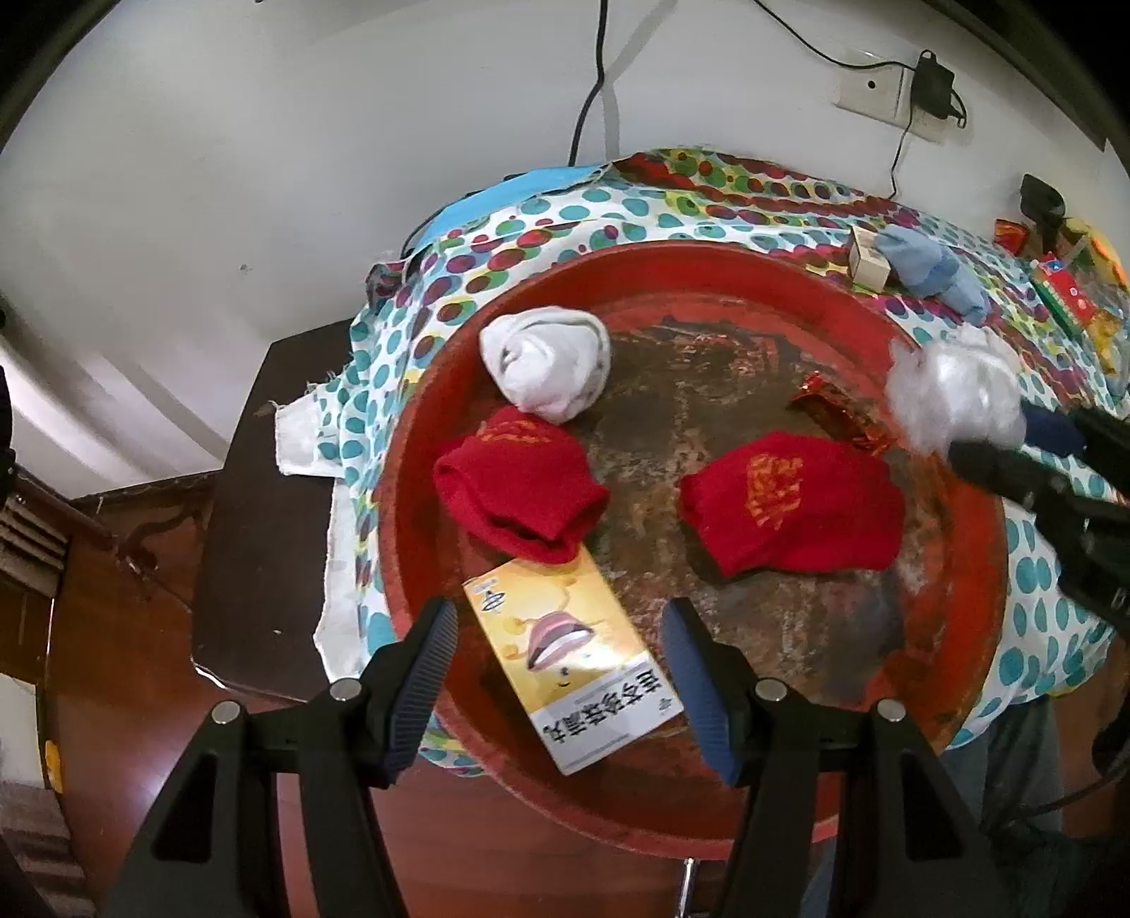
Operator: How far from the camera would you say the white sock ball is in centimeters?
Robot: 16.6 cm.
Operator: Tell me the width of the white sock ball in the real world. In centimeters, please.
Robot: 5.7 cm.
Operator: Which lies at a shorter distance from the camera: the dark wooden stand or the red wrapper?
Robot: The red wrapper.
Operator: What's the depth to the yellow box in centimeters?
Robot: 14.7 cm.
